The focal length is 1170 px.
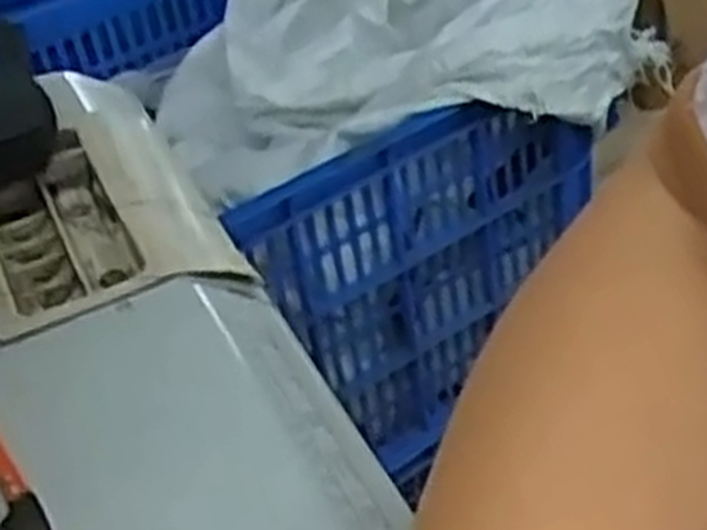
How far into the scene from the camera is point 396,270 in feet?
2.805

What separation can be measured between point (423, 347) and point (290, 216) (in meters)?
0.196

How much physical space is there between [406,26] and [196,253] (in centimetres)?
49.0

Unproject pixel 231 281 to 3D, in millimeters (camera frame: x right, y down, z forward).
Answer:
(-49, 7, 488)

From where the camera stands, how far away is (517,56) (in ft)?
2.624

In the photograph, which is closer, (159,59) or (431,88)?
(431,88)

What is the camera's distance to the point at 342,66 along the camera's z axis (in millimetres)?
899

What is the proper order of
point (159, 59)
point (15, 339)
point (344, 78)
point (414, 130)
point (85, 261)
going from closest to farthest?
1. point (15, 339)
2. point (85, 261)
3. point (414, 130)
4. point (344, 78)
5. point (159, 59)

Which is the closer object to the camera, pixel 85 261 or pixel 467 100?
pixel 85 261

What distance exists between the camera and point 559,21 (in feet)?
2.666

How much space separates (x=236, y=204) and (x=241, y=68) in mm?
165

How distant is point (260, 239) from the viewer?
29.97 inches

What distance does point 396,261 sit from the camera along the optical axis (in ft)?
2.811

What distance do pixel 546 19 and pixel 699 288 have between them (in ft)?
1.821

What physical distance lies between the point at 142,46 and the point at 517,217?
15.20 inches

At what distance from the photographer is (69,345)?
455 millimetres

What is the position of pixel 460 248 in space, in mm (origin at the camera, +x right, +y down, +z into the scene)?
(81, -13, 886)

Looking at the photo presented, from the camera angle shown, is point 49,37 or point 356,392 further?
point 49,37

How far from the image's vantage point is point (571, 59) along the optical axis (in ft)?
2.651

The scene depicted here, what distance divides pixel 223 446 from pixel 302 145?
1.512 ft

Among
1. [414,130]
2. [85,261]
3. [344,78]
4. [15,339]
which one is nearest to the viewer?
[15,339]

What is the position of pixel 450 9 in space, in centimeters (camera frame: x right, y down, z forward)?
(7.9, -21.1, 95.1)

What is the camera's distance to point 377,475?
401mm
